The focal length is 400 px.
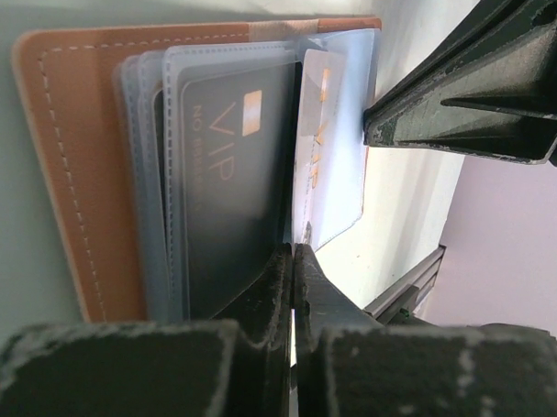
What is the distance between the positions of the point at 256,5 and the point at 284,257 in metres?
0.076

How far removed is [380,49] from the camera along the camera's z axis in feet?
0.645

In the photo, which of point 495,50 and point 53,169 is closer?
point 53,169

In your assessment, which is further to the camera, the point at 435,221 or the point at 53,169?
the point at 435,221

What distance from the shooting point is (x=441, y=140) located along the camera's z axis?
18.0cm

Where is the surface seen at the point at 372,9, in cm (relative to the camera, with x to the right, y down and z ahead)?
(4.3, -9.0, 17.6)

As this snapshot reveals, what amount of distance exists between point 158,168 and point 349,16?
0.375ft

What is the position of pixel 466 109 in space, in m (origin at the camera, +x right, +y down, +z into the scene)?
(0.083, -0.044, 0.169)

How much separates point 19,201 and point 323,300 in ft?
0.213

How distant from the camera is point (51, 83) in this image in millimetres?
71

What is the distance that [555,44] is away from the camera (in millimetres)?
149

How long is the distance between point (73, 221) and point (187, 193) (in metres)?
0.024

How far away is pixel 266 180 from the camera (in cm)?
12.5

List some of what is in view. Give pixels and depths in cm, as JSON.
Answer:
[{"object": "pale credit card", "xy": [321, 143], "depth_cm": 14.7}, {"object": "dark grey VIP card", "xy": [228, 188], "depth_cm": 10.7}]

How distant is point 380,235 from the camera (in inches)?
11.66

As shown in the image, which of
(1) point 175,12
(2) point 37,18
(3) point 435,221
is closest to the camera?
(2) point 37,18

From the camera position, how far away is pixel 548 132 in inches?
6.54

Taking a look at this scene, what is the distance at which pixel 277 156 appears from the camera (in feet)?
0.415
